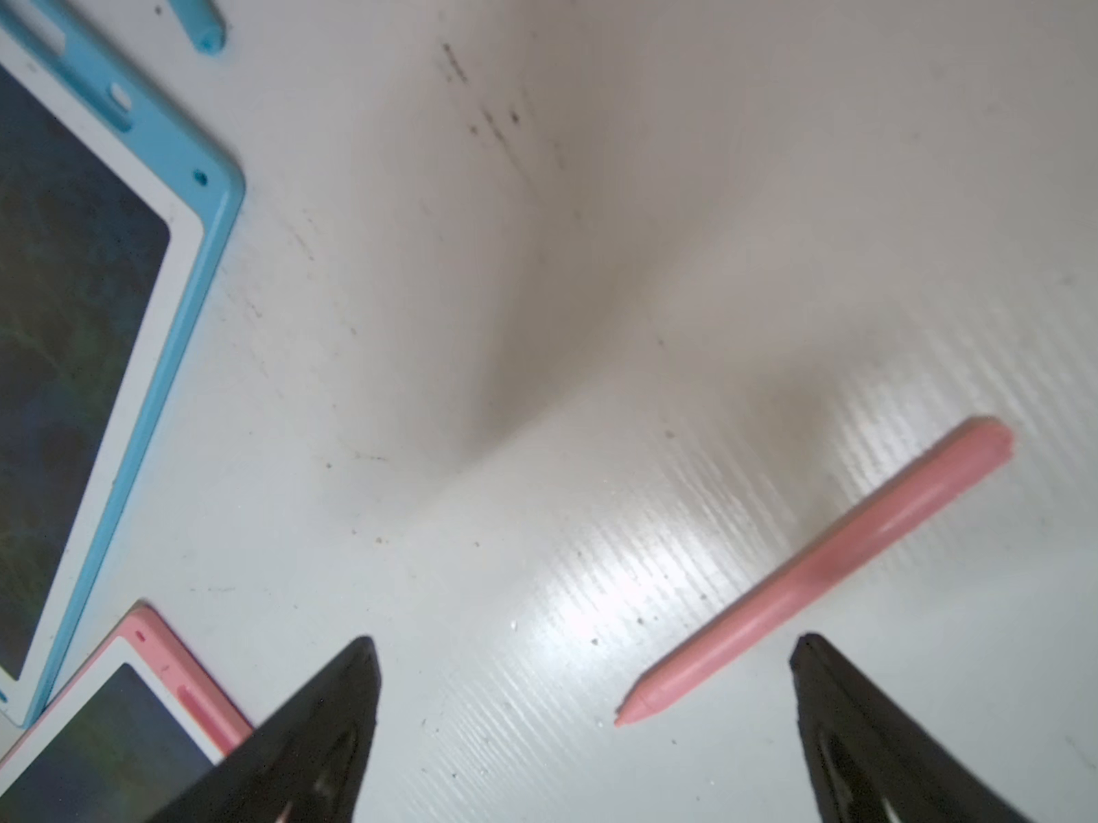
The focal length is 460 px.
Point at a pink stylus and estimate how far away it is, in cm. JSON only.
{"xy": [975, 450], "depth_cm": 9.4}
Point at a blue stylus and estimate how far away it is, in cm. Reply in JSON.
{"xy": [206, 38], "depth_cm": 11.3}
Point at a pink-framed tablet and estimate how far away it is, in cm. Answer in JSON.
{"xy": [142, 724], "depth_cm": 18.8}
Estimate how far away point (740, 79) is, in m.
0.092
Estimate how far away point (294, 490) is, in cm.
14.3
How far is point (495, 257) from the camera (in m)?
0.111
